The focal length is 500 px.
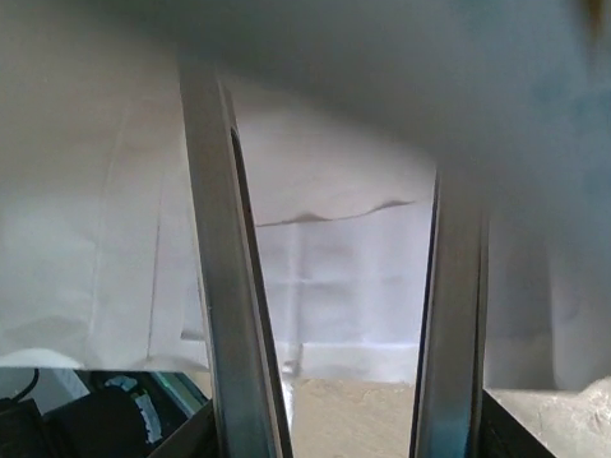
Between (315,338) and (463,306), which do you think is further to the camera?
(315,338)

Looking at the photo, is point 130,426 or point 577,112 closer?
point 577,112

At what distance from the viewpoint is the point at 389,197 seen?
215mm

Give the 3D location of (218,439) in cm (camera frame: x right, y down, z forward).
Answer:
(-1.3, 3.2, 7.7)

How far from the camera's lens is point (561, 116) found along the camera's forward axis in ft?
0.536

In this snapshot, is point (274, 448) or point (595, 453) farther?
point (595, 453)

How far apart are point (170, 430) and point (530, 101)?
33.2 cm

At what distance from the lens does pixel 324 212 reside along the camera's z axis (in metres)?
0.231

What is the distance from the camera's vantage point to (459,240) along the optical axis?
3.30 inches

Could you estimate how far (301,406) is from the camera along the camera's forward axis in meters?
0.285

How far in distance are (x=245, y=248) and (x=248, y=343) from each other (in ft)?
0.053

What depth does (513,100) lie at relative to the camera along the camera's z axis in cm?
17.0

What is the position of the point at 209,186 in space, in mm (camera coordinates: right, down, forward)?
(-17, -7, 91)

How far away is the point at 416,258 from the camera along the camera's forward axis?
0.216 m

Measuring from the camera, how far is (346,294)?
23.8 cm

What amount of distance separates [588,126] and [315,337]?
0.154 meters

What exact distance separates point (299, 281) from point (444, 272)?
6.66 inches

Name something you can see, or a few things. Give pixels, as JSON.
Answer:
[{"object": "white paper", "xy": [63, 221]}]
